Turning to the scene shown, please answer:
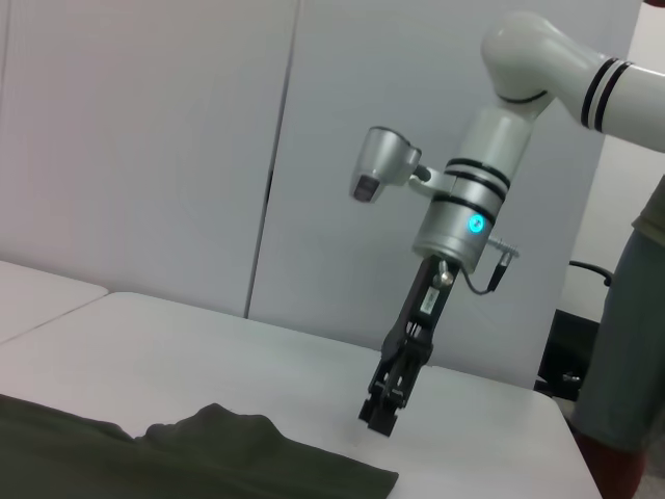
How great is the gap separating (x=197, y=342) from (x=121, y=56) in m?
0.38

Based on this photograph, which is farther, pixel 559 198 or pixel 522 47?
pixel 559 198

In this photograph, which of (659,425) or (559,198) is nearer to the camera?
(559,198)

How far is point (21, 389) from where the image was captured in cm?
55.3

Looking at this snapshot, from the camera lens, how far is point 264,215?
2.708 feet

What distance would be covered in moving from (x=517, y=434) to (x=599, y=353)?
0.60 m

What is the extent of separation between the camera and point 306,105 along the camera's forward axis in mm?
793

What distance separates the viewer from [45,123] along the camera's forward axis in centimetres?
84.8

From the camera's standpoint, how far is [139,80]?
819 millimetres

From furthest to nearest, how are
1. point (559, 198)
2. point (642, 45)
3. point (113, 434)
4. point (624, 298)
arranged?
1. point (642, 45)
2. point (624, 298)
3. point (559, 198)
4. point (113, 434)

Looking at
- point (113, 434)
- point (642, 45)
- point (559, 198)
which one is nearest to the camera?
point (113, 434)

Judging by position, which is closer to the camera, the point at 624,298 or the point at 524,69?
the point at 524,69

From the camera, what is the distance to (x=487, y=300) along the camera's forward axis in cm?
80.7

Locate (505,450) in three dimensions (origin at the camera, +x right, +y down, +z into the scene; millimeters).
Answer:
(174, 191, 618)

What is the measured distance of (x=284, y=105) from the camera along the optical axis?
2.612 ft

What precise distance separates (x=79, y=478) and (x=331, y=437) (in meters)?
0.22

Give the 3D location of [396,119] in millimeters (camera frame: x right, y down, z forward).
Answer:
(87, -166, 781)

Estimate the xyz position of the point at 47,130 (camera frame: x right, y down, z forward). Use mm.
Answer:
(-369, -164, 849)

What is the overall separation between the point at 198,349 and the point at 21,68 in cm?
45.5

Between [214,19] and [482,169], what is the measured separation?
1.444ft

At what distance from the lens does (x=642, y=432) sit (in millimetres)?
1162

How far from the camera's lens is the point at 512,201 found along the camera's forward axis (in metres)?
0.78

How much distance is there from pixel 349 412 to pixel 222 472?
191mm
